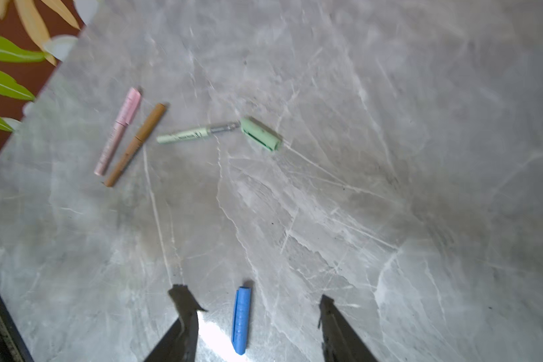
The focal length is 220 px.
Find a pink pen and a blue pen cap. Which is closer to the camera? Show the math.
Pink pen: pixel (128, 108), depth ~ 34.5 cm
Blue pen cap: pixel (243, 294), depth ~ 23.1 cm
Depths: 23.1 < 34.5
Answer: blue pen cap
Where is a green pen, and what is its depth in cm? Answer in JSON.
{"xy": [199, 133], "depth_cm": 29.6}
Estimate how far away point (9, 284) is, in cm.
34.8
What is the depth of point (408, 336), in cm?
19.4
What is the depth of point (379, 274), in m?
0.210
